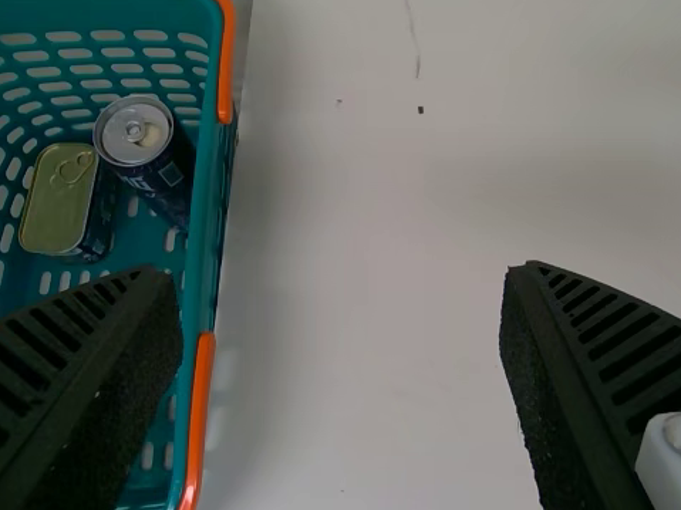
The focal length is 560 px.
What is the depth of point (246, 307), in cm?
34.6
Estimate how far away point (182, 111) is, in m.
0.49
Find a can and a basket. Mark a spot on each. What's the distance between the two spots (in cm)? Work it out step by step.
Can: at (140, 138), depth ≈ 37.0 cm
Basket: at (29, 51), depth ≈ 42.8 cm
Difference in the image plane ≈ 13.7 cm
Depth difference = 42.8 − 37.0 = 5.8 cm
Straight-line distance = √(difference in the image plane² + depth difference²) = √(13.7² + 5.8²) = 14.9 cm
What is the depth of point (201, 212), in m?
0.30
